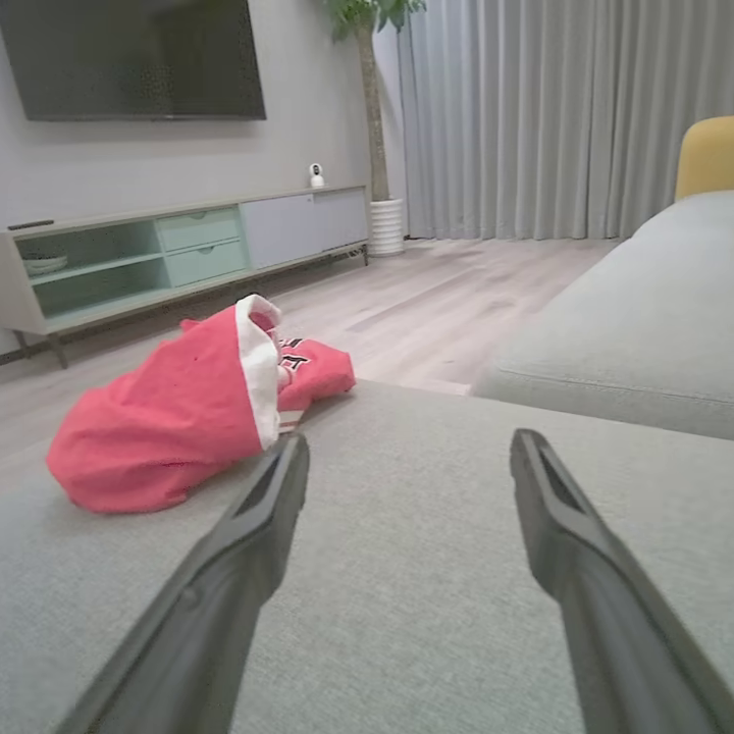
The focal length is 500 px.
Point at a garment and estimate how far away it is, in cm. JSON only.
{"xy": [188, 418], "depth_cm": 34.4}
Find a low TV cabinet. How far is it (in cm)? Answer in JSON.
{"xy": [157, 256], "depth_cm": 214.6}
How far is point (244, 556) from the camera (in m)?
0.078
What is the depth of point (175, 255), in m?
2.204
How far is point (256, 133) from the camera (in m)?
2.817
